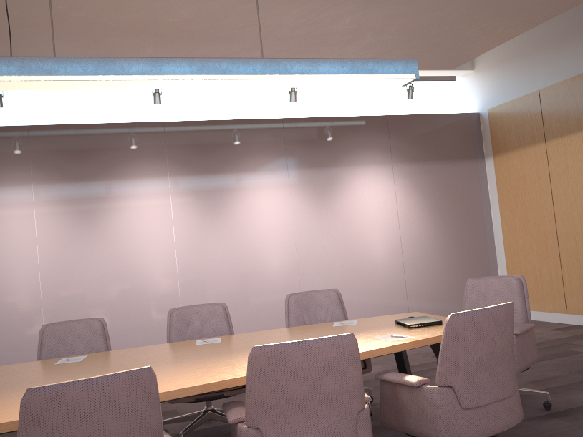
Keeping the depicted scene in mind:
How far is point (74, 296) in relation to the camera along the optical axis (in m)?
7.35

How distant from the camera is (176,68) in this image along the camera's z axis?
3768 mm

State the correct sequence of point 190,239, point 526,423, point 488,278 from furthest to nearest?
1. point 190,239
2. point 488,278
3. point 526,423

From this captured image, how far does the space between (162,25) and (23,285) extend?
387cm

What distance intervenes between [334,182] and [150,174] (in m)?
2.43

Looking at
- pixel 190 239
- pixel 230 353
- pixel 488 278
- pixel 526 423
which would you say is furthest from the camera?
pixel 190 239

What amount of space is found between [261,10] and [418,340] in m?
2.64

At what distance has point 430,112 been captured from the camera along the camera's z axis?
9.52 meters

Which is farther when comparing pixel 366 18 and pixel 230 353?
pixel 366 18

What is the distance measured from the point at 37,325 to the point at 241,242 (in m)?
2.55

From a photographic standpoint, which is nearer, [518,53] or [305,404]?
[305,404]

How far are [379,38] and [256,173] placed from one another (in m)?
3.05

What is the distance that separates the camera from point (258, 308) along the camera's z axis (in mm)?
8065

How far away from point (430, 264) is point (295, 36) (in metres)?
4.66

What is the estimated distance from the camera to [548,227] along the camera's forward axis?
826 cm

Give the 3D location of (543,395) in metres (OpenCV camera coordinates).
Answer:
(1.80, 1.26, 4.52)

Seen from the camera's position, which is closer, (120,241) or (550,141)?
(120,241)

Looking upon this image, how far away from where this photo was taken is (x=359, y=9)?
4840 millimetres

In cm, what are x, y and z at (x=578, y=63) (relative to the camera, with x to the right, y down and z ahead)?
(344, -186, 757)

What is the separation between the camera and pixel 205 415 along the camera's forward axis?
4730 millimetres

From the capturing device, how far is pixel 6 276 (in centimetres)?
712

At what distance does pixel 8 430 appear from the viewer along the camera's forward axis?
262 centimetres

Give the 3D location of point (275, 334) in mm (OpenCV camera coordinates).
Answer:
(-112, 805, 4422)
